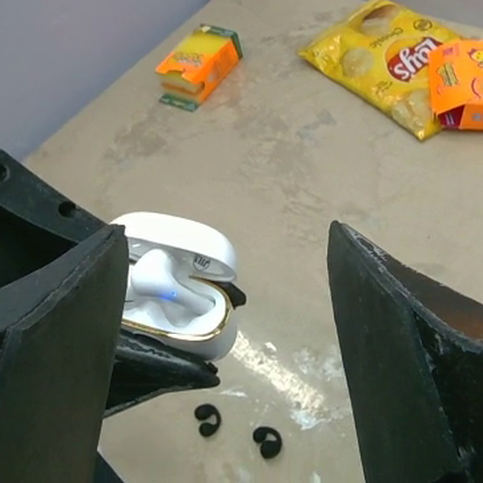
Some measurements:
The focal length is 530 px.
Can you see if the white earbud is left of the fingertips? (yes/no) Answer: yes
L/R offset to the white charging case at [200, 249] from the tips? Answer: 0.9 cm to the left
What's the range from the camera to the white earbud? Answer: about 17.8 cm
